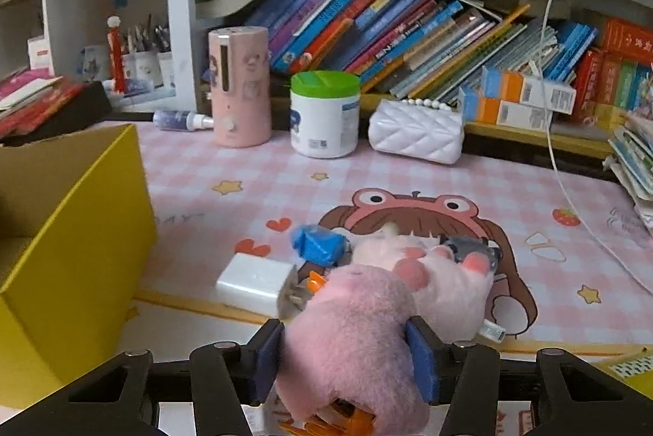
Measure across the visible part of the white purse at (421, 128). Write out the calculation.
Real size ≈ 12.2 cm
Edges: (370, 118), (463, 137)
Size in pixels = √((463 − 370)² + (137 − 118)²) = 95 px
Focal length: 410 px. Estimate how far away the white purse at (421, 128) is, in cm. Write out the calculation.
Distance from the camera = focal length × real size ÷ size in pixels = 410 × 12.2 ÷ 95 = 52.7 cm
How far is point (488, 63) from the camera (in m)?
0.572
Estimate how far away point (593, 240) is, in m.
0.406
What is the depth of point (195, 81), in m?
0.588
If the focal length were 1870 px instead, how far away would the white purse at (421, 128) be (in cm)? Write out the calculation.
Distance from the camera = focal length × real size ÷ size in pixels = 1870 × 12.2 ÷ 95 = 240.1 cm
